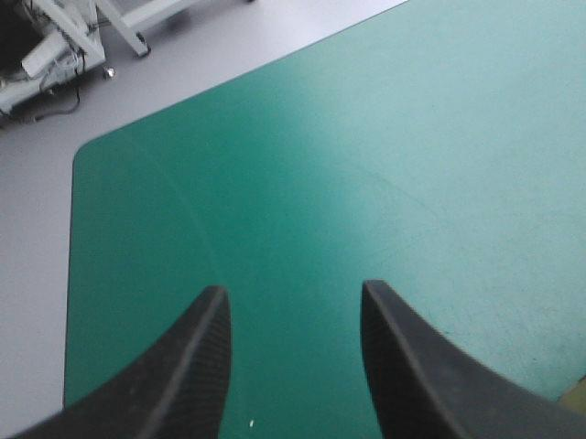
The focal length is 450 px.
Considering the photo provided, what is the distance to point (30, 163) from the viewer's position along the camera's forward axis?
2328 millimetres

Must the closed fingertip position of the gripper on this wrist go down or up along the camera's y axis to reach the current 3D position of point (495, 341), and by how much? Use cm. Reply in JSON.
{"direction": "down", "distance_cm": 8.8}

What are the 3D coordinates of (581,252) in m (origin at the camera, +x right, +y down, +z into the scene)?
(0.249, 0.048, 0.390)

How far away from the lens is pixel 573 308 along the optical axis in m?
0.372

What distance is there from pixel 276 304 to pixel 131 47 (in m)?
2.486

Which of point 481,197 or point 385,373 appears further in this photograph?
point 481,197

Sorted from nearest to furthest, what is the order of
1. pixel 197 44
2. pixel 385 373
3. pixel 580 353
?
pixel 385 373 < pixel 580 353 < pixel 197 44

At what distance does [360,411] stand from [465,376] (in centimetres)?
34.8

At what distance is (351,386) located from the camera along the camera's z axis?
39.6 cm

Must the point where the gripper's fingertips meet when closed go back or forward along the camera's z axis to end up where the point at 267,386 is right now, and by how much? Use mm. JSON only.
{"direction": "forward", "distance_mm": 299}

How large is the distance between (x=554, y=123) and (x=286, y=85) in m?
0.317

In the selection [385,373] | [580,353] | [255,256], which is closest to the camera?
[385,373]

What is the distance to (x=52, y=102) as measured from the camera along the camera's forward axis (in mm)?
2528

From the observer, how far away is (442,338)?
85mm

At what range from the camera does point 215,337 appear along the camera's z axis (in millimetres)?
100

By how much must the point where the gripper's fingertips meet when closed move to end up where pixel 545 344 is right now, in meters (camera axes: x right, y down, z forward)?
(0.203, 0.087, 0.246)

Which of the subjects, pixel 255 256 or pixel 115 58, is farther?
pixel 115 58

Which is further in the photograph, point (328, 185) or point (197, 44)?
point (197, 44)

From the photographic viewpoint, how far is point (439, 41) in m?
0.558

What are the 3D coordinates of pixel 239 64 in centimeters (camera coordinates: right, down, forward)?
(-24.1, -64.3, 219.3)

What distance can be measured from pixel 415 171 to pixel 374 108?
0.104 meters

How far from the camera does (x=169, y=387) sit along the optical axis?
0.073 metres

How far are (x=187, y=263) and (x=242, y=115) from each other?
21.3cm

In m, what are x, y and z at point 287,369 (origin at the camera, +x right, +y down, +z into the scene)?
(-0.002, 0.160, 0.421)

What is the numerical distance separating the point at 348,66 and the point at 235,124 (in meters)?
0.165

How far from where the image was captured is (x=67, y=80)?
97.42 inches

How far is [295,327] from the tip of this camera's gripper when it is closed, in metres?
0.331
